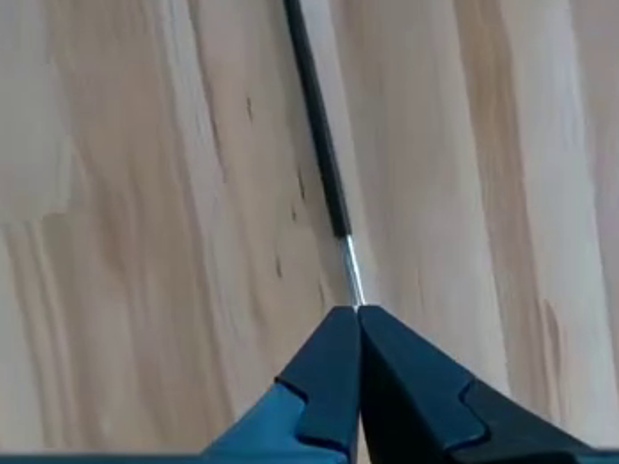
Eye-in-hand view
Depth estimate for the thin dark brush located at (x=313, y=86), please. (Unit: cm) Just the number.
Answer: 19.4
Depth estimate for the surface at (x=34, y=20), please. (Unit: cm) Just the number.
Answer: 17.8
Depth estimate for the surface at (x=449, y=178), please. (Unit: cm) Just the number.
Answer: 20.5
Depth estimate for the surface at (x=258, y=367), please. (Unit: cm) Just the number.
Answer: 20.0
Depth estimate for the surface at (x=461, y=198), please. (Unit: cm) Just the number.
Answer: 20.7
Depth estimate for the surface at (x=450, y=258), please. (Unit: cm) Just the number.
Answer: 20.8
